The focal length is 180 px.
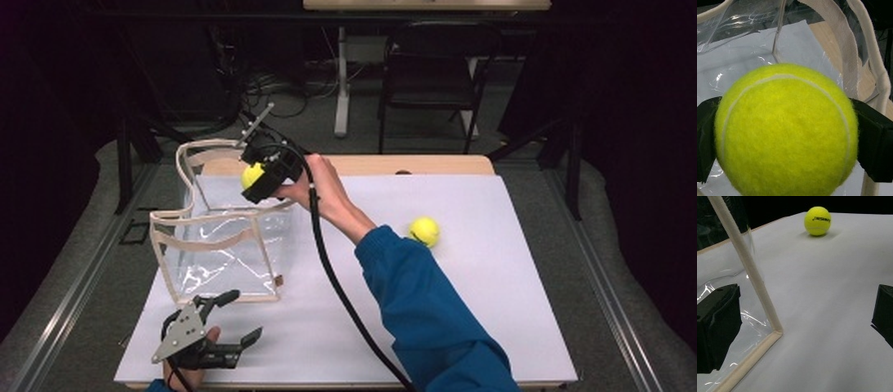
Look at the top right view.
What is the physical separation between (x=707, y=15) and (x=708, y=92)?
0.20 m

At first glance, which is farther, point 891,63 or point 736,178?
point 891,63

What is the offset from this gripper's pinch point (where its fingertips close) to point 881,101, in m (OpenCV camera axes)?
(0.071, -0.004, 0.025)

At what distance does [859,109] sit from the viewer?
0.09m

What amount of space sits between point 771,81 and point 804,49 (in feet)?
1.17

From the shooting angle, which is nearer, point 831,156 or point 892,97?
point 831,156

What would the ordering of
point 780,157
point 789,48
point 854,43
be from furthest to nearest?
point 789,48
point 854,43
point 780,157

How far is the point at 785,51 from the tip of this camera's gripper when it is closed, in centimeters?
30.4

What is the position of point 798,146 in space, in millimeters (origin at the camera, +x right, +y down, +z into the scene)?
(1, 17, 63)

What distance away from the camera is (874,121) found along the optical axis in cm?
8.0

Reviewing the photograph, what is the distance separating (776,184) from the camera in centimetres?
6.3

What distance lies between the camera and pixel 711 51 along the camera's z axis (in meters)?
0.34

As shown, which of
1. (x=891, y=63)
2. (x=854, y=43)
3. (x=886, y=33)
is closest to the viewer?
(x=854, y=43)

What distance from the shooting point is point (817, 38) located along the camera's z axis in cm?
44.7

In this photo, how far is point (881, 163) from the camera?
0.253ft

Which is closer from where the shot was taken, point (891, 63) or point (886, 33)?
point (891, 63)

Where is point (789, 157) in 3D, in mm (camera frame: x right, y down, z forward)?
(-2, 21, 62)

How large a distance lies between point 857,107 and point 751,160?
0.06 m

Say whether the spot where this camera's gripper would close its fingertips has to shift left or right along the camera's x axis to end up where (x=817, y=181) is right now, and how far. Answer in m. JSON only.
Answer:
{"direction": "right", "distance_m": 0.018}

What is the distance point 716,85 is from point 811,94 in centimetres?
29.7

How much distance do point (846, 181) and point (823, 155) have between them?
0.945 ft

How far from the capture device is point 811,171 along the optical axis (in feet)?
0.21

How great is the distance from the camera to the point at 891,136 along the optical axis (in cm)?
7.4

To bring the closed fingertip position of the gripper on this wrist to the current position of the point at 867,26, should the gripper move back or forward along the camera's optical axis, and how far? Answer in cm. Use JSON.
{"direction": "forward", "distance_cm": 5.8}

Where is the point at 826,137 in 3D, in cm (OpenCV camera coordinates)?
(1.1, 1.4, 6.7)

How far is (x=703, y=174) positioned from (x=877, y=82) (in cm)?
13.5

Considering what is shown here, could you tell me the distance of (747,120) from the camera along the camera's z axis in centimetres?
6.4
